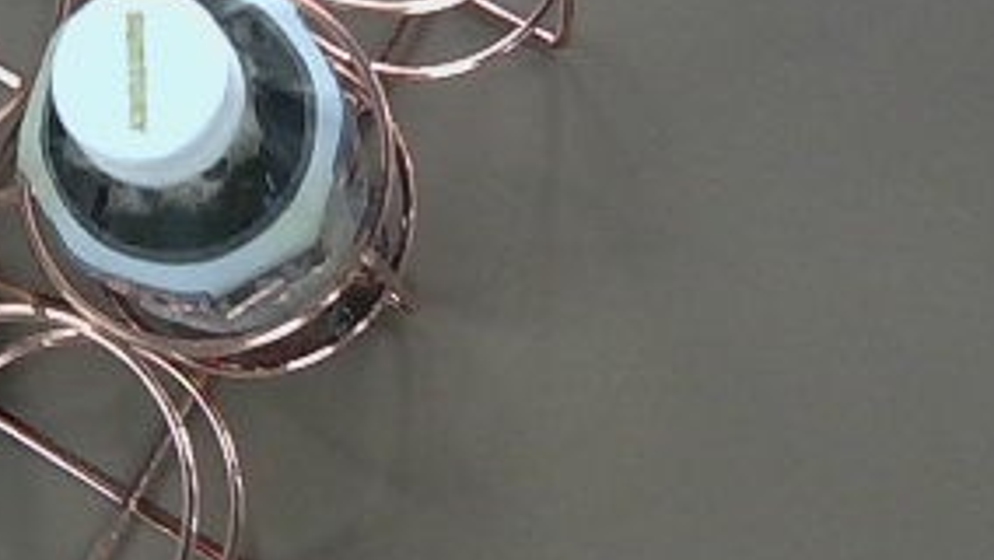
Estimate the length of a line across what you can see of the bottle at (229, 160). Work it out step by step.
Real size ≈ 7.1 cm
Edges: (60, 257), (352, 90)
Size in the image = sqrt((352 - 60)^2 + (257 - 90)^2) = 336 px
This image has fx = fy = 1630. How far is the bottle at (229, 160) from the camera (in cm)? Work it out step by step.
Distance from the camera = focal length * real size / size in the image = 1630 * 7.1 / 336 = 34.4 cm
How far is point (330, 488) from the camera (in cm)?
48.1
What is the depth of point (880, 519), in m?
0.446
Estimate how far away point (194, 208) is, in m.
0.328
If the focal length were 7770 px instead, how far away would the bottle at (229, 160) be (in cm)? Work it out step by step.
Distance from the camera = focal length * real size / size in the image = 7770 * 7.1 / 336 = 164.2 cm
